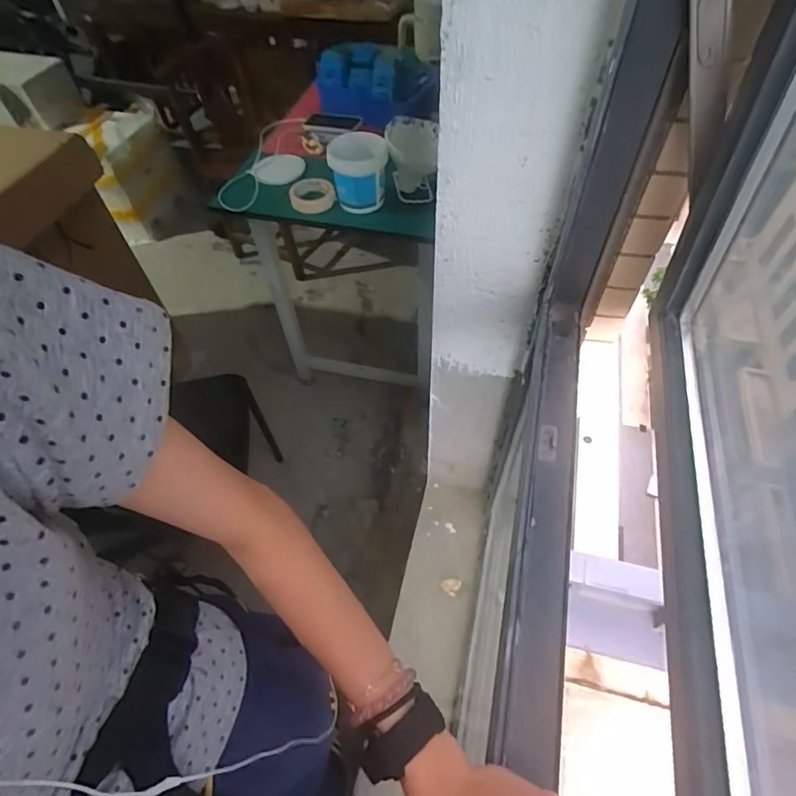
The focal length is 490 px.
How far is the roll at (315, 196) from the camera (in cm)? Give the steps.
Edge pixels: (288, 196), (336, 196)
Real size ≈ 11.4 cm
Size in pixels = 336 - 288 = 48 px
Depth = focal length * real size / size in pixels = 490 * 11.4 / 48 = 116.4 cm
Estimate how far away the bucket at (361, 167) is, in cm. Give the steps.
Edge pixels: (359, 130), (359, 214)
Real size ≈ 19.4 cm
Size in pixels = 214 - 130 = 84 px
Depth = focal length * real size / size in pixels = 490 * 19.4 / 84 = 113.2 cm
